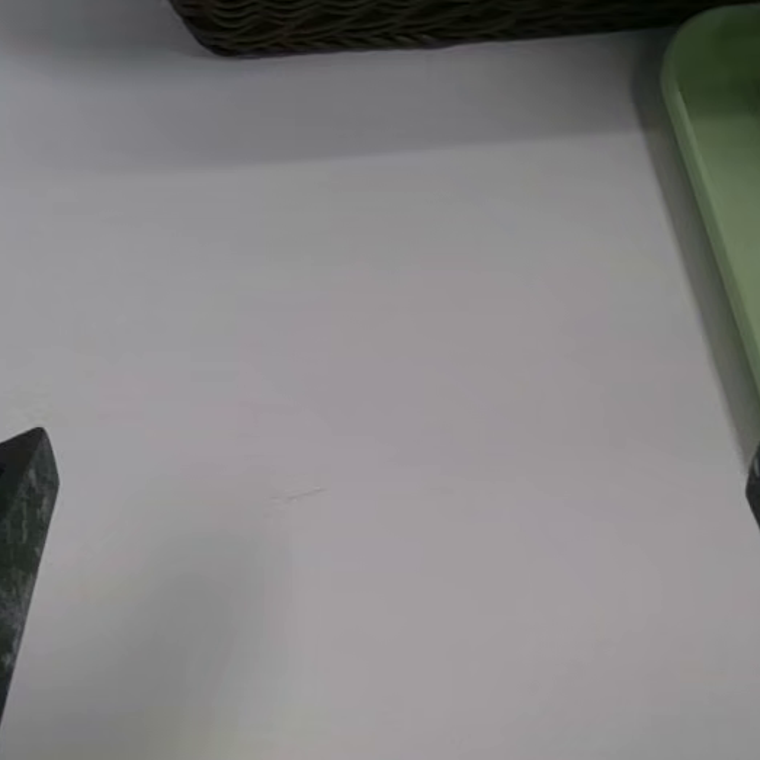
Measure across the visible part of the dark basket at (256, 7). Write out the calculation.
Actual size: about 19.8 cm
Edges: (176, 8), (705, 8)
Size in pixels = 705 - 176 = 529 px
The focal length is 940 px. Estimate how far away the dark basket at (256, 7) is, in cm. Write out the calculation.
Depth = focal length * actual size / size in pixels = 940 * 19.8 / 529 = 35.2 cm
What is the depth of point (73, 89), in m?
0.346
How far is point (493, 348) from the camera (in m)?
0.309
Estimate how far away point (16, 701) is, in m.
0.264
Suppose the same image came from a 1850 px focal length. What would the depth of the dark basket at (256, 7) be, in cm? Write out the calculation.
Depth = focal length * actual size / size in pixels = 1850 * 19.8 / 529 = 69.2 cm
